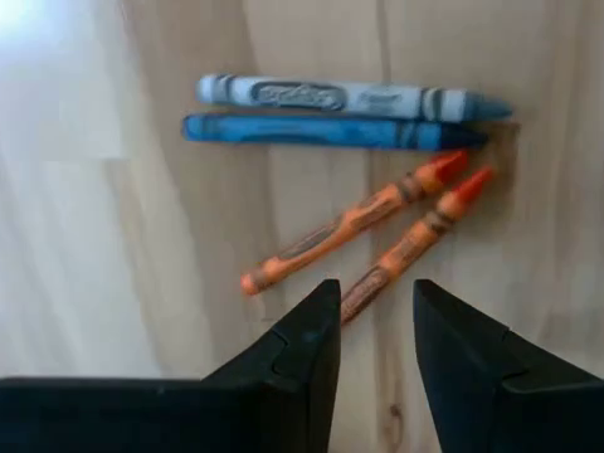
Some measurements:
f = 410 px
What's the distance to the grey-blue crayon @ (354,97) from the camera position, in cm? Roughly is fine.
Somewhere near 11 centimeters.
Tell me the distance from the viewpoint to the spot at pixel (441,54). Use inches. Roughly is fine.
Somewhere near 4 inches.
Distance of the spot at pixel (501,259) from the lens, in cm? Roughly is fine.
The camera is 12 centimeters from the spot at pixel (501,259).
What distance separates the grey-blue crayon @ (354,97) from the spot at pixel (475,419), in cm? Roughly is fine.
Best guess: 8 centimeters.
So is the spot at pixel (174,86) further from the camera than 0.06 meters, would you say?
Yes.
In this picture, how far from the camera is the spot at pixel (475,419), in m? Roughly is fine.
Its depth is about 0.07 meters.
